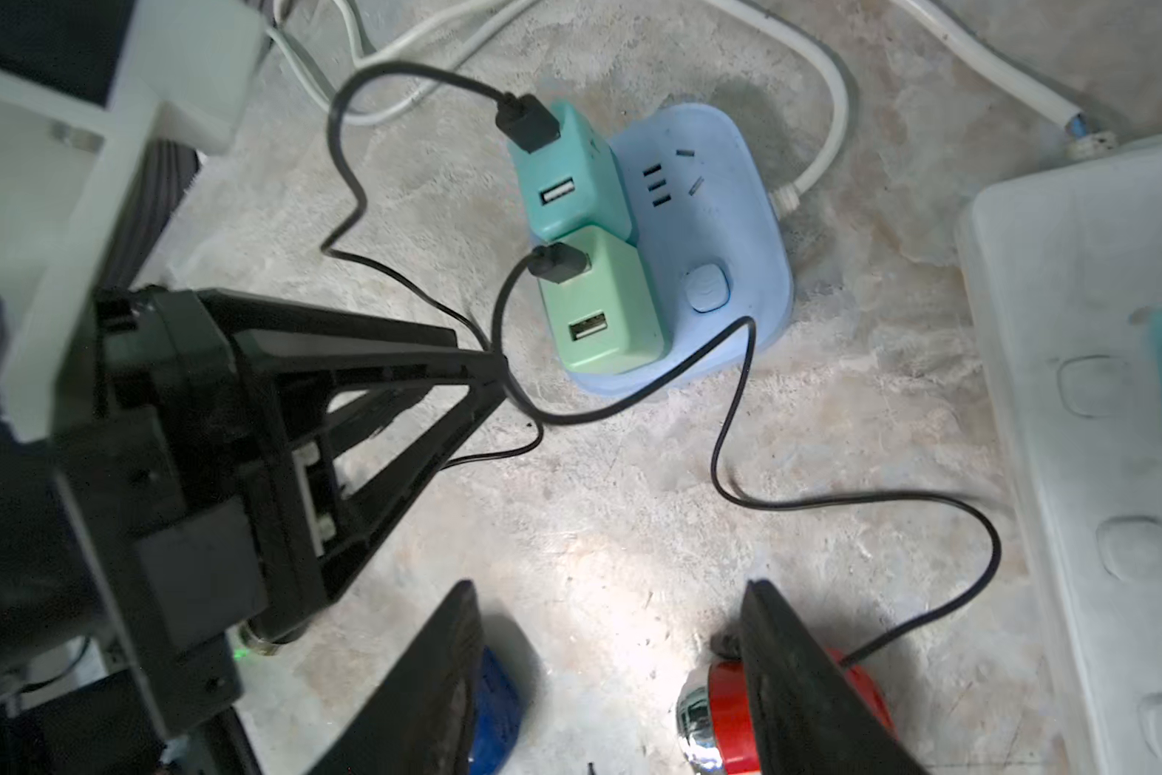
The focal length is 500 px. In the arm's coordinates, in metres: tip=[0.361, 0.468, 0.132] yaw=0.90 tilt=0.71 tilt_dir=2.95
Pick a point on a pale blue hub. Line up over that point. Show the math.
Pale blue hub: at (715, 209)
Where the gripper would land: (708, 503)
Error right in the image ≈ 0.010 m
Error up in the image ≈ 0.105 m
Image right, in the arm's axes = (cos(yaw), sin(yaw)) = (cos(0.90), sin(0.90)) = (0.622, 0.783)
Image up, in the arm's axes = (-sin(yaw), cos(yaw)) = (-0.783, 0.622)
Move = error right × image right + error up × image up = 0.010 × (0.622, 0.783) + 0.105 × (-0.783, 0.622) = (-0.076, 0.073) m
New position = tip + move = (0.361, 0.468) + (-0.076, 0.073) = (0.285, 0.541) m
Length of the move = √((-0.076)² + 0.073²) = 0.105 m
Lined up to begin with (within 0.02 m)? 0.105 ≥ 0.02, so no
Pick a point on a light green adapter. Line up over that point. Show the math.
Light green adapter: at (602, 317)
Where the gripper would land: (708, 503)
Error right in the image ≈ -0.019 m
Error up in the image ≈ 0.061 m
Image right, in the arm's axes = (cos(yaw), sin(yaw)) = (cos(0.90), sin(0.90)) = (0.622, 0.783)
Image up, in the arm's axes = (-sin(yaw), cos(yaw)) = (-0.783, 0.622)
Move = error right × image right + error up × image up = -0.019 × (0.622, 0.783) + 0.061 × (-0.783, 0.622) = (-0.060, 0.023) m
New position = tip + move = (0.361, 0.468) + (-0.060, 0.023) = (0.301, 0.491) m
Length of the move = √((-0.060)² + 0.023²) = 0.064 m
Lined up to begin with (within 0.02 m)? 0.064 ≥ 0.02, so no
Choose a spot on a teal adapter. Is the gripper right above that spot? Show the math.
Teal adapter: at (570, 179)
Where the gripper would land: (708, 503)
Error right in the image ≈ -0.029 m
Error up in the image ≈ 0.102 m
Image right, in the arm's axes = (cos(yaw), sin(yaw)) = (cos(0.90), sin(0.90)) = (0.622, 0.783)
Image up, in the arm's axes = (-sin(yaw), cos(yaw)) = (-0.783, 0.622)
Move = error right × image right + error up × image up = -0.029 × (0.622, 0.783) + 0.102 × (-0.783, 0.622) = (-0.098, 0.041) m
New position = tip + move = (0.361, 0.468) + (-0.098, 0.041) = (0.263, 0.509) m
Length of the move = √((-0.098)² + 0.041²) = 0.106 m
Lined up (within 0.02 m)? 0.106 ≥ 0.02, so no
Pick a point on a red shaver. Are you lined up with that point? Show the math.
Red shaver: at (715, 721)
Where the gripper would land: (708, 503)
Error right in the image ≈ 0.004 m
Error up in the image ≈ -0.063 m
Image right, in the arm's axes = (cos(yaw), sin(yaw)) = (cos(0.90), sin(0.90)) = (0.622, 0.783)
Image up, in the arm's axes = (-sin(yaw), cos(yaw)) = (-0.783, 0.622)
Move = error right × image right + error up × image up = 0.004 × (0.622, 0.783) + (-0.063) × (-0.783, 0.622) = (0.052, -0.036) m
New position = tip + move = (0.361, 0.468) + (0.052, -0.036) = (0.413, 0.432) m
Length of the move = √(0.052² + (-0.036)²) = 0.063 m
Lined up (within 0.02 m)? 0.063 ≥ 0.02, so no
